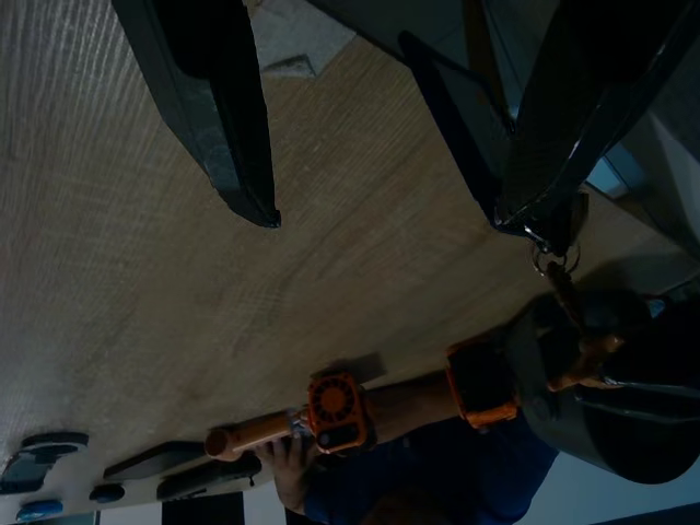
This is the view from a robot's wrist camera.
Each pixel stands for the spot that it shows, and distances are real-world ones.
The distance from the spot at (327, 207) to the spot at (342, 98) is 74 mm.
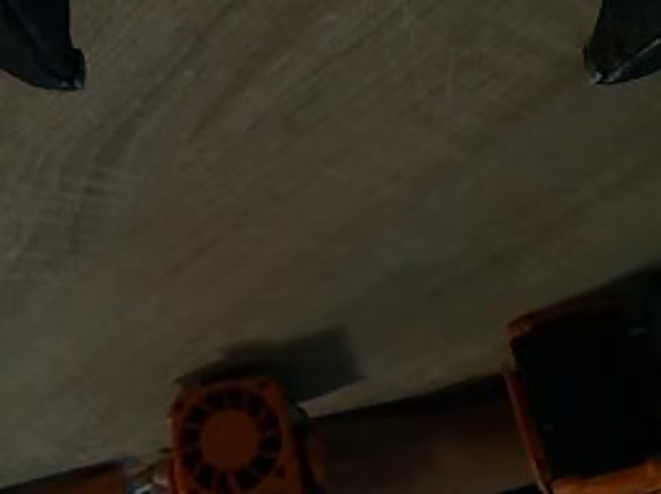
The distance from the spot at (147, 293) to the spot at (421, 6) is 178 mm.
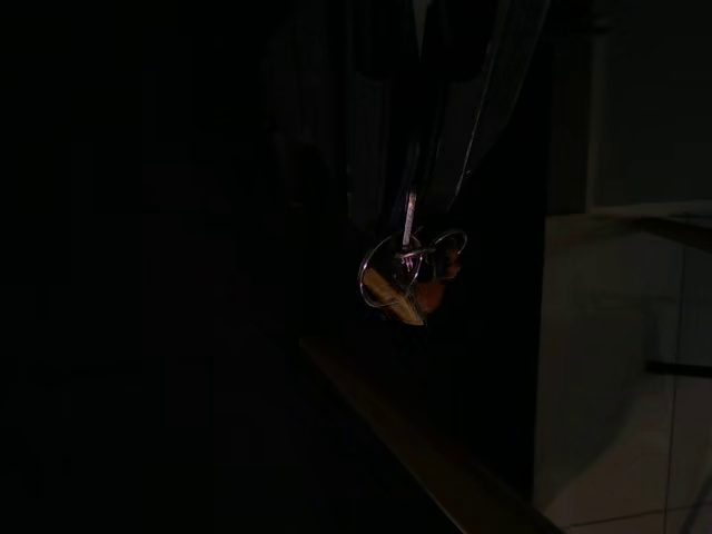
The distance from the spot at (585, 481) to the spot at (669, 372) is 283 mm.
